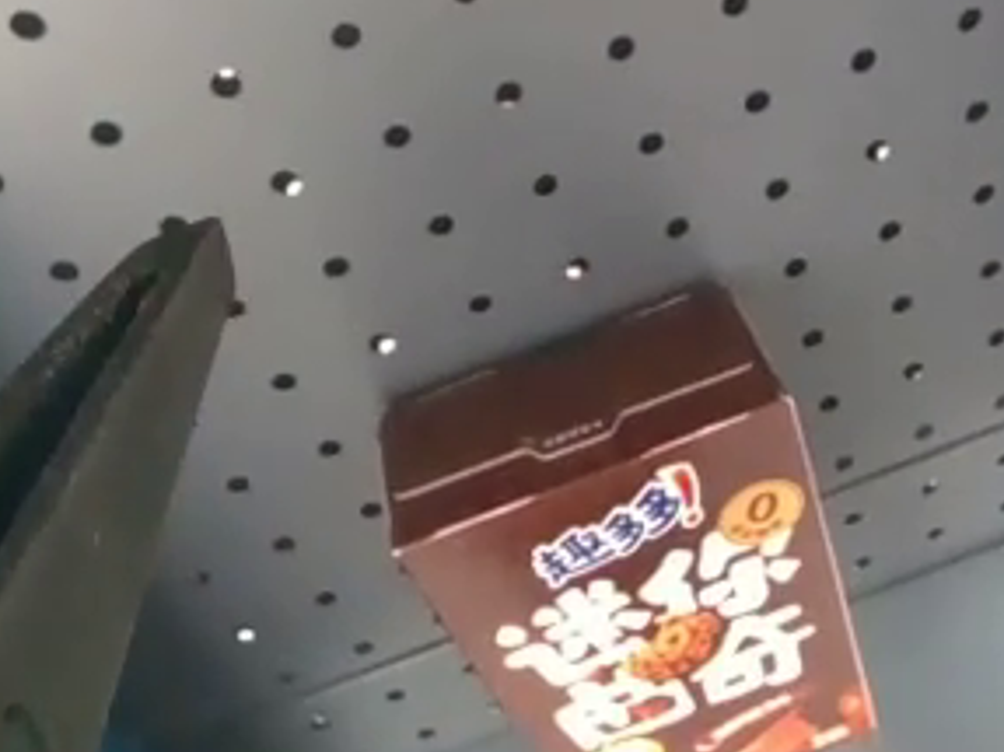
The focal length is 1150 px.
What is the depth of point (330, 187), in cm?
23.9
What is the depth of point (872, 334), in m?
0.297
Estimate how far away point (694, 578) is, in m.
0.267
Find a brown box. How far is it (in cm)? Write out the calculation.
Pixel: (610, 547)
Edge pixels: (456, 636), (812, 500)
Span in the image = √((812 − 456)² + (636 − 500)²) = 381 px
Physical span ≈ 8.7 cm
Depth = focal length × physical span ÷ span in the image = 1150 × 8.7 ÷ 381 = 26.3 cm
